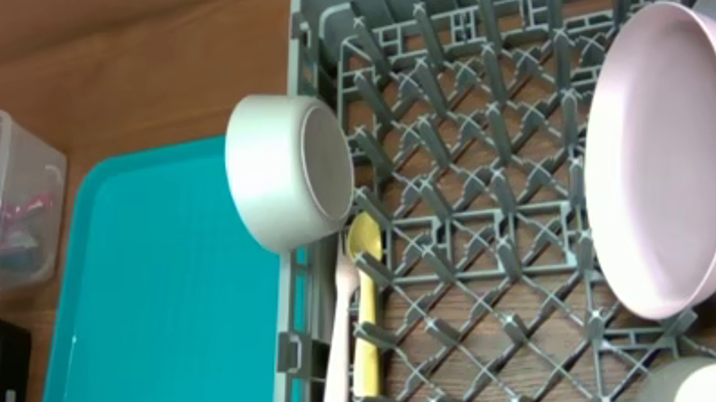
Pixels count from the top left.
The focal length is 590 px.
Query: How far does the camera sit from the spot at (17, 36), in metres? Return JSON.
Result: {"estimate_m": 0.818}
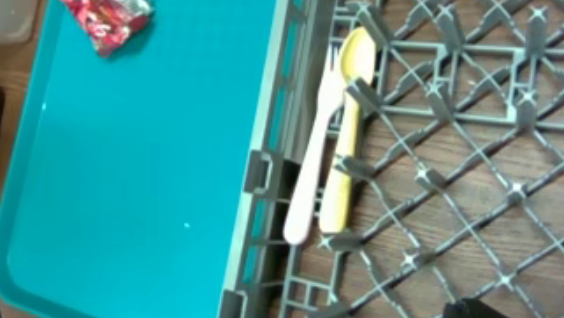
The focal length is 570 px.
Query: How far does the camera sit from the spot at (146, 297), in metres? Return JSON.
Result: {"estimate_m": 0.516}
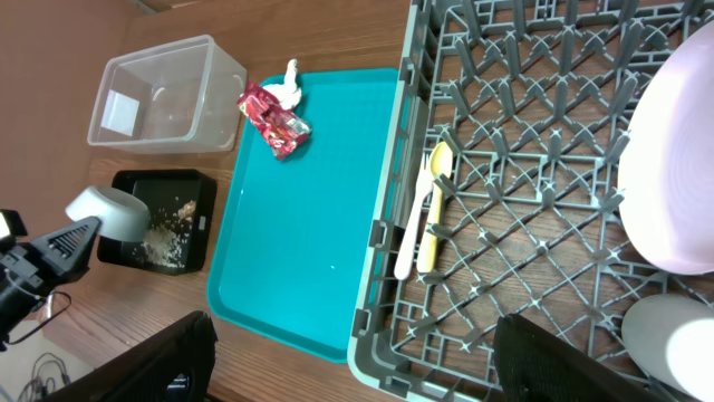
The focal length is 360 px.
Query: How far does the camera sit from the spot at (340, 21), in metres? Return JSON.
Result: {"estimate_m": 0.605}
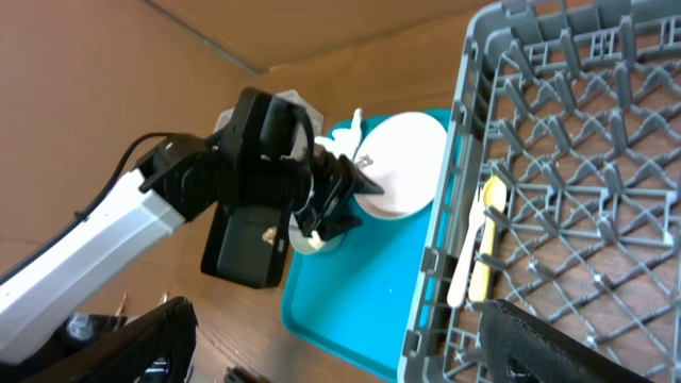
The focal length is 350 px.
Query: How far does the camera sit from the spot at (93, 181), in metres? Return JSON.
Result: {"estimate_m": 0.885}
